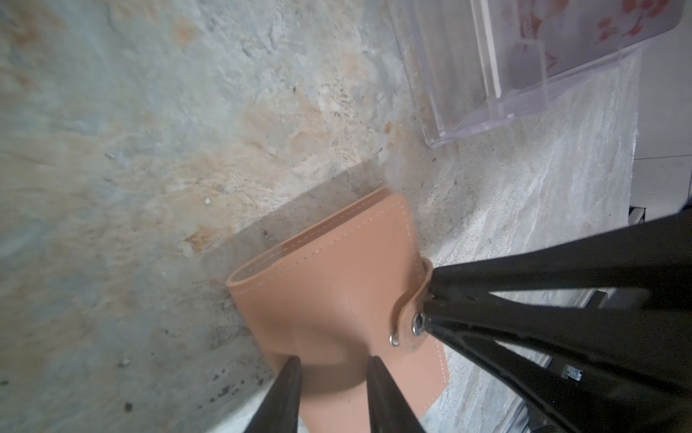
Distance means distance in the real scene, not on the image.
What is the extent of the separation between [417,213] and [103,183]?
123 mm

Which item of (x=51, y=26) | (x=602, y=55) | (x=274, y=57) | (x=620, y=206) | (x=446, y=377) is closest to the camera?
(x=51, y=26)

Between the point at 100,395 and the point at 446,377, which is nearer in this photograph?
the point at 100,395

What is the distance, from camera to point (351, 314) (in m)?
0.101

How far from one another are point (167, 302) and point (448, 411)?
19.3 cm

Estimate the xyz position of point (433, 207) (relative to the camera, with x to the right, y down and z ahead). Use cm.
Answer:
(5.5, -1.0, 13.4)

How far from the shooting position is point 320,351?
0.318ft

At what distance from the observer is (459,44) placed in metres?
0.124

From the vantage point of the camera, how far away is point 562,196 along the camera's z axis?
9.15 inches

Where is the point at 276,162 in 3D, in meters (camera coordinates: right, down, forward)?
(-0.021, -0.022, 0.086)

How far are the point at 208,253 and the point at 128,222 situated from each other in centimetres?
2.2

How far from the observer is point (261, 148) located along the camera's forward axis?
0.083 m

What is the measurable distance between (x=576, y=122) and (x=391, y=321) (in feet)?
0.884

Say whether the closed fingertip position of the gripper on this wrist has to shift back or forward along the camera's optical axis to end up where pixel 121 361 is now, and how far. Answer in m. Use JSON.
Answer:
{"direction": "back", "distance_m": 0.025}

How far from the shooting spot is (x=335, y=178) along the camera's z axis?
0.099 metres

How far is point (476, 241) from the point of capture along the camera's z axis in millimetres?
162

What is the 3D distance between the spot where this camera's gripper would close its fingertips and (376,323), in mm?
24

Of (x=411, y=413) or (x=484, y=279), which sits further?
(x=484, y=279)

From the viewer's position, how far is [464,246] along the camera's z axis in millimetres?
155

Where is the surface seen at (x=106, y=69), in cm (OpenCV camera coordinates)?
(-5.8, -3.8, 6.1)

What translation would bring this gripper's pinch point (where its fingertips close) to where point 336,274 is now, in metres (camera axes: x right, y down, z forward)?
(0.000, -0.033, 0.001)

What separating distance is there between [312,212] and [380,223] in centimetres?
3.0

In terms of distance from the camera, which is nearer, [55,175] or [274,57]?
[55,175]

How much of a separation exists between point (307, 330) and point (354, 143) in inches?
2.88

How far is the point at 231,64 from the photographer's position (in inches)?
2.95

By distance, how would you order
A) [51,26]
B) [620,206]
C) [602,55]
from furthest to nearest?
[620,206] → [602,55] → [51,26]

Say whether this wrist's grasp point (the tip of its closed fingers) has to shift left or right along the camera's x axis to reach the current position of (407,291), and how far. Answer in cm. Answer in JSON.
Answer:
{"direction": "right", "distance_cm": 3.4}
